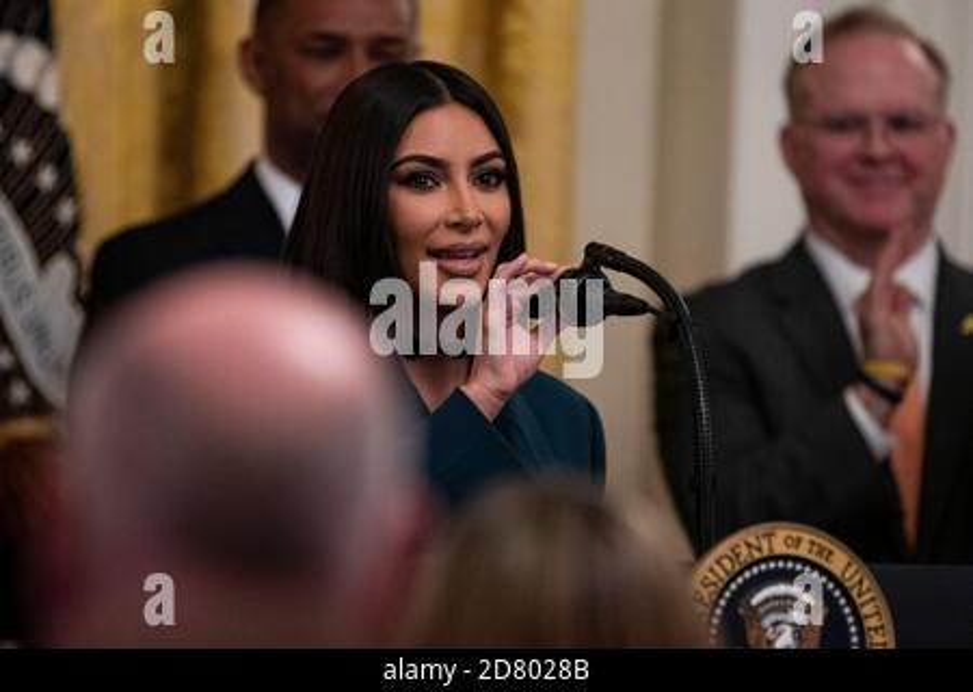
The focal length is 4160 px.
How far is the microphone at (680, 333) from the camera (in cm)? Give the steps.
Edge pixels: (560, 274), (713, 539)
Physical size across the view ~ 37.6 cm
Apparent size = sqrt((713 - 560)**2 + (539 - 274)**2) = 306 px
Distance = focal length * physical size / apparent size = 4160 * 37.6 / 306 = 511.2 cm
